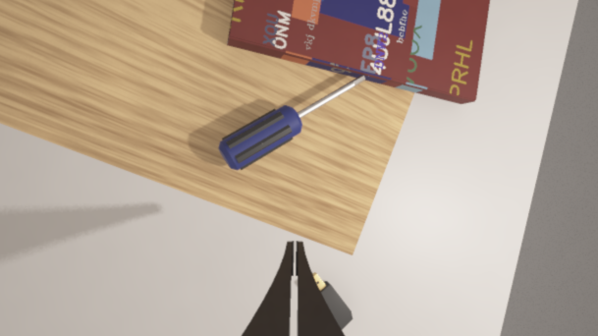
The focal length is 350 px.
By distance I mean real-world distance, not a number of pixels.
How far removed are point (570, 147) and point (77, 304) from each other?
1.724m

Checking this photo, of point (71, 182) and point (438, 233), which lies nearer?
point (71, 182)

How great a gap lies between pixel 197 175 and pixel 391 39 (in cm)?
16.4

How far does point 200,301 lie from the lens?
234mm

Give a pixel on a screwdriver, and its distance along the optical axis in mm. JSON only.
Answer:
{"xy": [270, 131], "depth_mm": 222}

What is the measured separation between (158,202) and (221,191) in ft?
0.129

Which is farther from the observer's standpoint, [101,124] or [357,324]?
[357,324]

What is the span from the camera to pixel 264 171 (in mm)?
243

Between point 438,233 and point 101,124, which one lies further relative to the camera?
point 438,233

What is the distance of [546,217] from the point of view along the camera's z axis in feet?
4.541

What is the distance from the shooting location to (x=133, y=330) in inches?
8.74

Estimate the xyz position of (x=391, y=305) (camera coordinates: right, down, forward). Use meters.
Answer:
(0.072, 0.107, 0.276)

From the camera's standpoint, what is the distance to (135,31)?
8.57 inches

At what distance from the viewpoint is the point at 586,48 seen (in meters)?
1.425

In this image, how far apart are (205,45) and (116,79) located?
5.8cm

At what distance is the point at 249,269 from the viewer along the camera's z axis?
243 mm

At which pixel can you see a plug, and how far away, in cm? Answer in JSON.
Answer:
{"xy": [334, 303], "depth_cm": 25.2}

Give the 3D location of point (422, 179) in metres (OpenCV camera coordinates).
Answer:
(0.099, 0.009, 0.282)

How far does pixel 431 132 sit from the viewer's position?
0.928 ft
